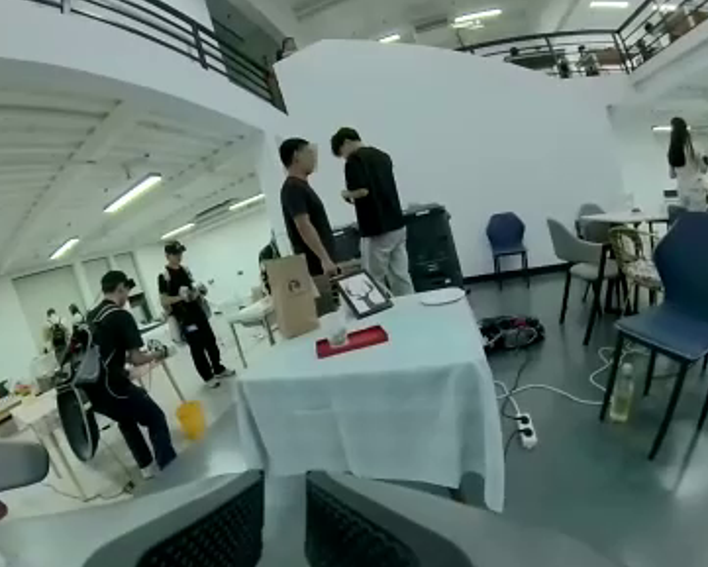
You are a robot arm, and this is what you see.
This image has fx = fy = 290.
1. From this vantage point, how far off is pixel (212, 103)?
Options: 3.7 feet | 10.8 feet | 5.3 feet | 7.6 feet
7.6 feet
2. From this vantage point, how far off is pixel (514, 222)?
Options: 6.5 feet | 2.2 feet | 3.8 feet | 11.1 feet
11.1 feet
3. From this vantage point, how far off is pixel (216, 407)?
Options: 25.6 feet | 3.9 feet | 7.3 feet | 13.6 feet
7.3 feet
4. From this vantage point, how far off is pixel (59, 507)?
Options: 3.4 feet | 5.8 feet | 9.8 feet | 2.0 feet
3.4 feet
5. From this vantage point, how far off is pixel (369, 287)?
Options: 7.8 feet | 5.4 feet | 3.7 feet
3.7 feet
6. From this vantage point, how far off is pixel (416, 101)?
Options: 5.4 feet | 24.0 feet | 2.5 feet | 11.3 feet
11.3 feet
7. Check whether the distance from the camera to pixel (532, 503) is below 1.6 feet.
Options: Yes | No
No
